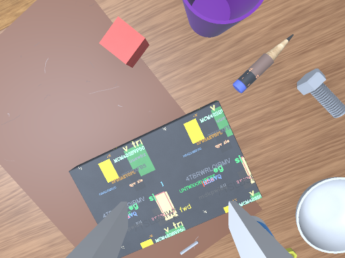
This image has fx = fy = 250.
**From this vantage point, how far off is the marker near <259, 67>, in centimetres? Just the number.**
32.1

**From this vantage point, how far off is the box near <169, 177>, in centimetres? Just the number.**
33.3

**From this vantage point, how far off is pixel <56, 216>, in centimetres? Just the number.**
37.7

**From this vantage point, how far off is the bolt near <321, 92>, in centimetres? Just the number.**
31.6

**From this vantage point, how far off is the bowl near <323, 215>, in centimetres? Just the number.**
35.9

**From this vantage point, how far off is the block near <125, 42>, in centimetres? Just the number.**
29.7

